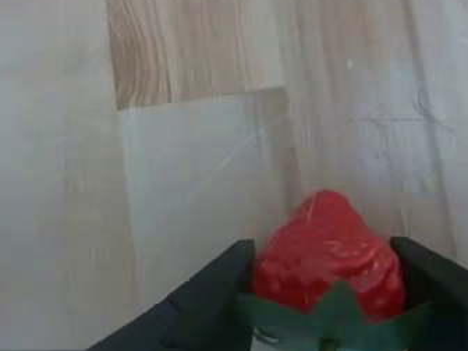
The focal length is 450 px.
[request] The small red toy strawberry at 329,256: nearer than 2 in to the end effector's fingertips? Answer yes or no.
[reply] Yes
